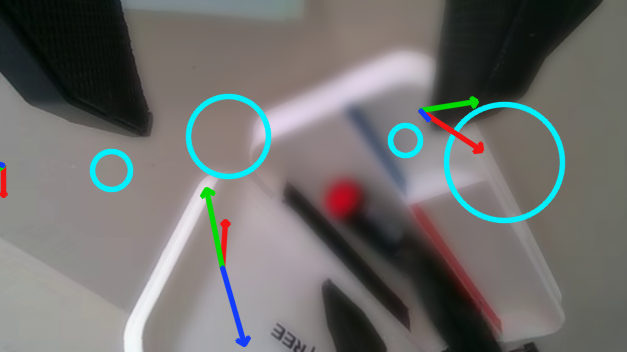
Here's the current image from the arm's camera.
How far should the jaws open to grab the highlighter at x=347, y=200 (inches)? approx. 0.6 inches
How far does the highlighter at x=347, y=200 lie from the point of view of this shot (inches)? approx. 8.4 inches
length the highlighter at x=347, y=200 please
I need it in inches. approx. 1.7 inches
